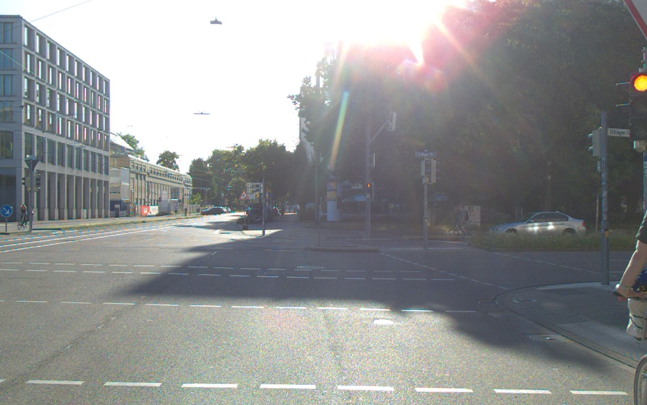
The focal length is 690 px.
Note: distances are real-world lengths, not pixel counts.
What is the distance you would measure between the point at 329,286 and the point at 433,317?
410 centimetres

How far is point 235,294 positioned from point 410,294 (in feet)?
11.1

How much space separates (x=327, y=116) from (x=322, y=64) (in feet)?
15.2

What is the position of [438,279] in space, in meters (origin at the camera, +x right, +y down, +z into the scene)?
(2.70, 1.71, 16.20)

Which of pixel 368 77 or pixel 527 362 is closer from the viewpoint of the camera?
pixel 527 362

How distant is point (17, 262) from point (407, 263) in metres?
10.8

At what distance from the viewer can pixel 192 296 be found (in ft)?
40.9

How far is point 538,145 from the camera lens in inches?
1720

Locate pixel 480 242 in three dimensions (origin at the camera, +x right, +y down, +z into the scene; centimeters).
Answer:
(574, 139, 2541)

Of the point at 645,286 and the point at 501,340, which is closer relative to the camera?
the point at 645,286

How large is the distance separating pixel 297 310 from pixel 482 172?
34779mm

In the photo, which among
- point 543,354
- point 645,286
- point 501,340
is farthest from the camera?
point 501,340

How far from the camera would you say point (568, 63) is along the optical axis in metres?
42.0

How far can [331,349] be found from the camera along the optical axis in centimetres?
801

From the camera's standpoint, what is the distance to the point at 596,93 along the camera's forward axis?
4396cm

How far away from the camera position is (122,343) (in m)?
8.11

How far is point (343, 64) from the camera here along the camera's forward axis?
51.1m

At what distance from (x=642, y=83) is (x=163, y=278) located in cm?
1044

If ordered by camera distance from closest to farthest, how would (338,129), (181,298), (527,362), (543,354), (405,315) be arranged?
(527,362) < (543,354) < (405,315) < (181,298) < (338,129)

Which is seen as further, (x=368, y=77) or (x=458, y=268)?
(x=368, y=77)

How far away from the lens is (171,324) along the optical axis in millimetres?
9347

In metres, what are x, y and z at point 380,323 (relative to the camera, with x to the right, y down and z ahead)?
(0.81, 1.64, 9.86)

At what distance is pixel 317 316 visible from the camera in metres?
10.4
